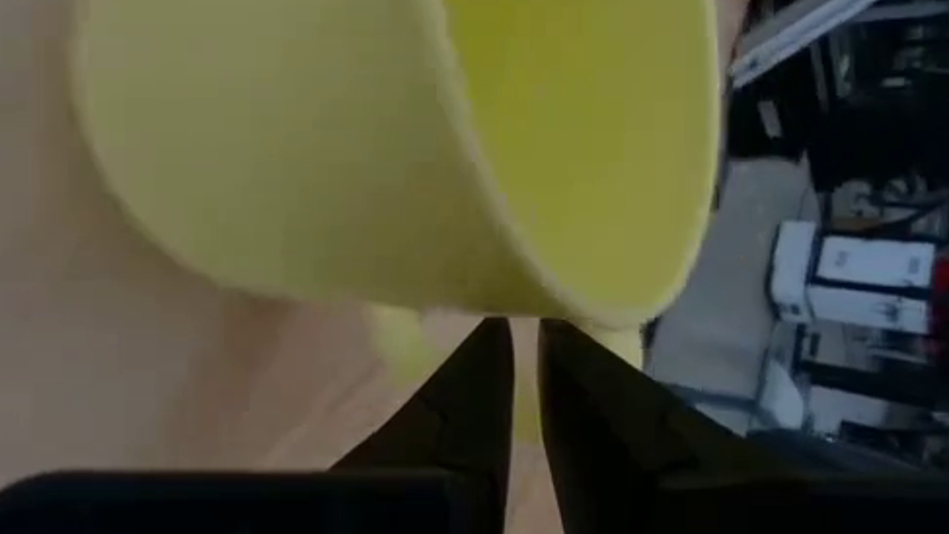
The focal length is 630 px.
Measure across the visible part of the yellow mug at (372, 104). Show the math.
Actual size ≈ 12.1 cm
Endpoints: (78, 104), (718, 104)
Size in pixels = 718 − 78 = 640 px
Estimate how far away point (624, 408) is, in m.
0.070
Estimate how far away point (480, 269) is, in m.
0.086
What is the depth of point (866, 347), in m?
3.635
